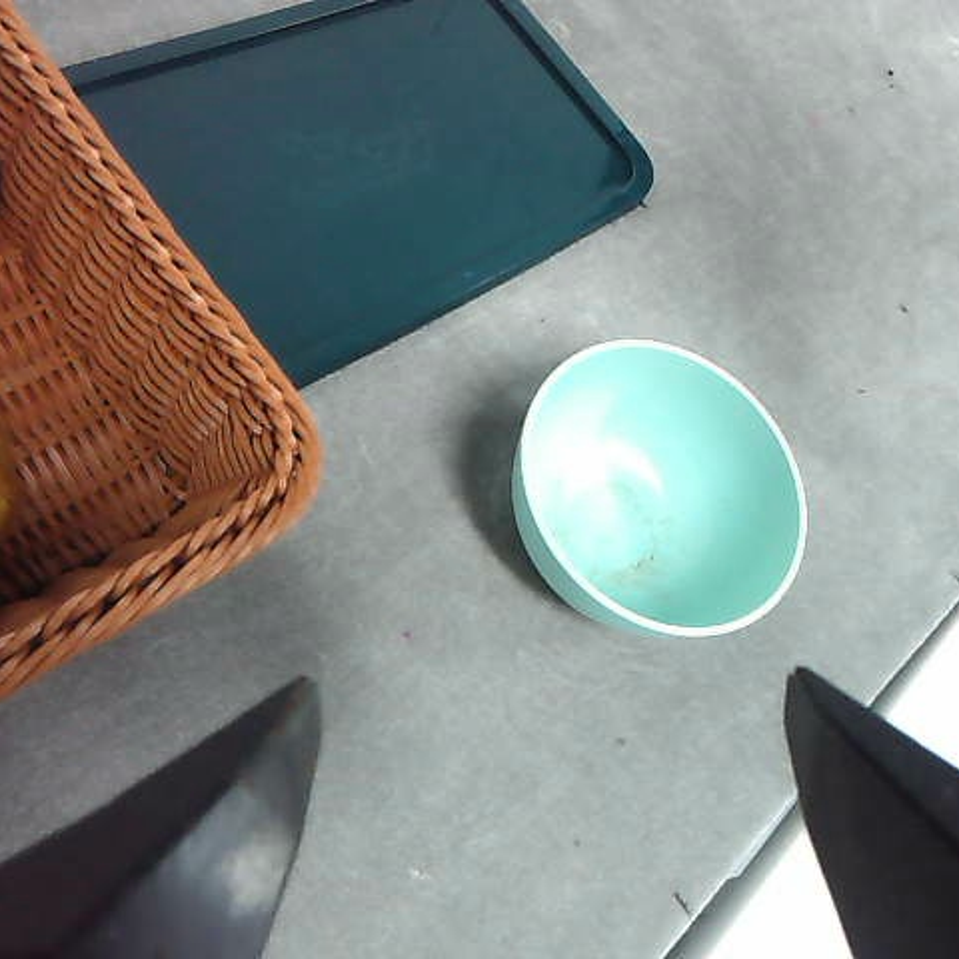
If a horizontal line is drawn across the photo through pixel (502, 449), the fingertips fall below it.
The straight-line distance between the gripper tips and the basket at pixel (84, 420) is 256mm.
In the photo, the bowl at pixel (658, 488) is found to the right of the gripper.
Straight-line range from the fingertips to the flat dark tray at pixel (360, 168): 344mm.
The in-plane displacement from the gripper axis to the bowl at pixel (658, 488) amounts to 44mm right and 74mm down.
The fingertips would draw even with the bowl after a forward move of 273mm.
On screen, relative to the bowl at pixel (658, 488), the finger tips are lower.
